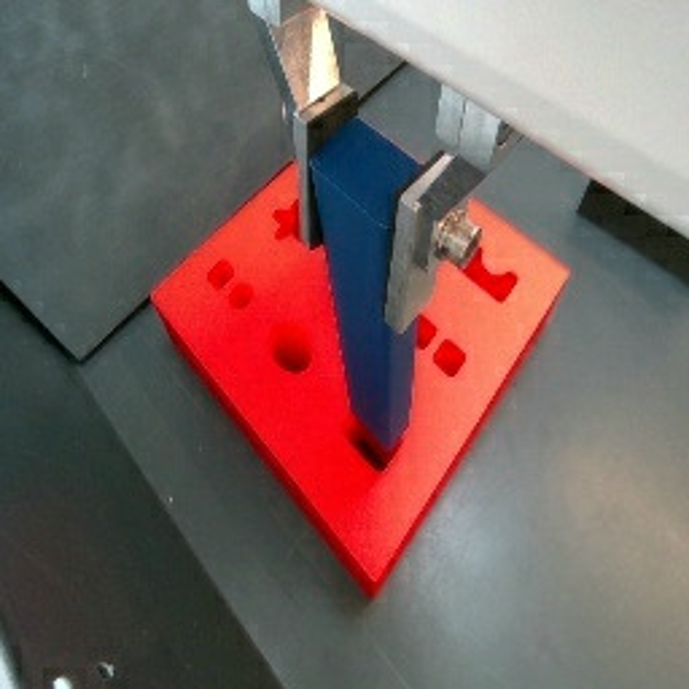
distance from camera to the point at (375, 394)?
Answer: 20.7 cm
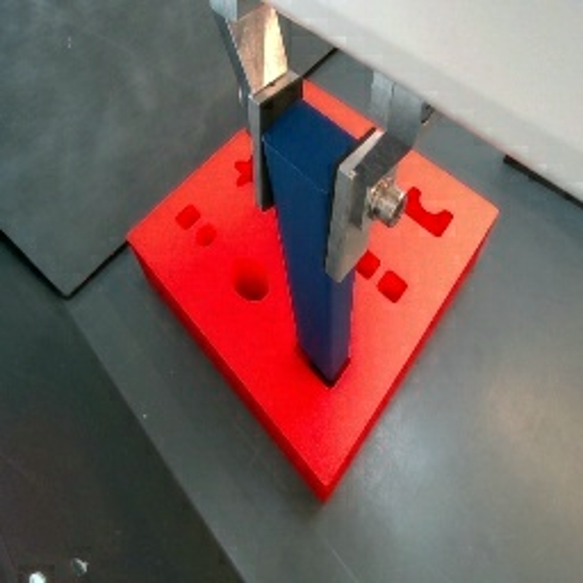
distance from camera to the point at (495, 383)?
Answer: 28.8 cm
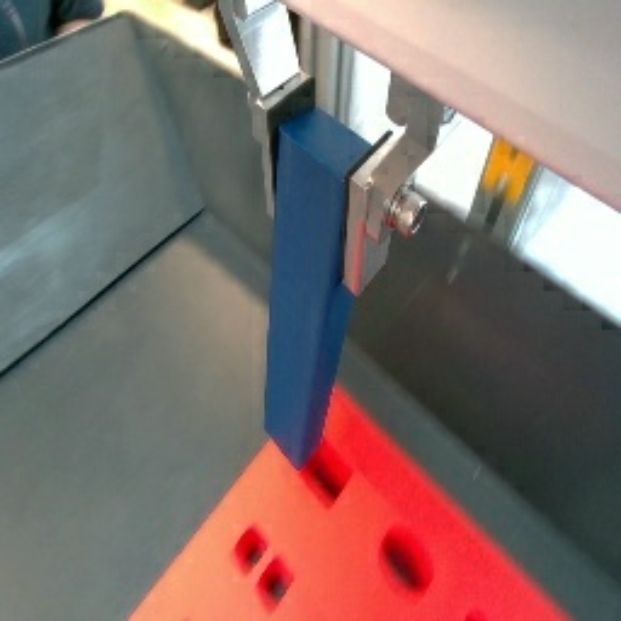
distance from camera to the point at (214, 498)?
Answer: 33.3 cm
